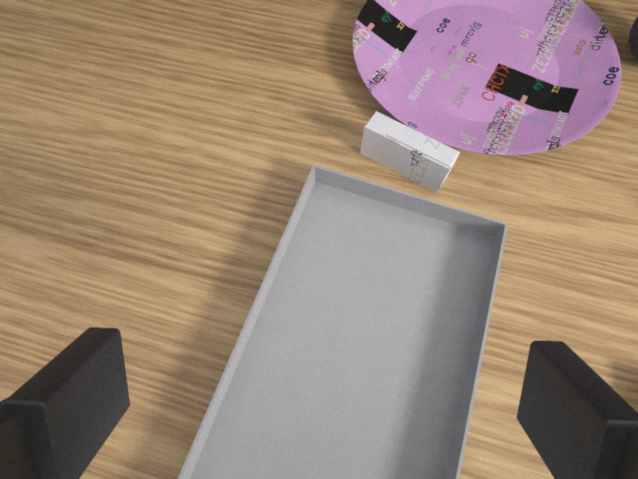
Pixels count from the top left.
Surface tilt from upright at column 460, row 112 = 89°
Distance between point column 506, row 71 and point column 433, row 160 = 0.127 m
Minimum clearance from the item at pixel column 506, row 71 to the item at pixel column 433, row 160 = 0.011 m
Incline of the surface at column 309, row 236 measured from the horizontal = 0°
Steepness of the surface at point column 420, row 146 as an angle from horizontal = 1°
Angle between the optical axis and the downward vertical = 23°
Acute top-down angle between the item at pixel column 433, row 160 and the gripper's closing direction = 31°
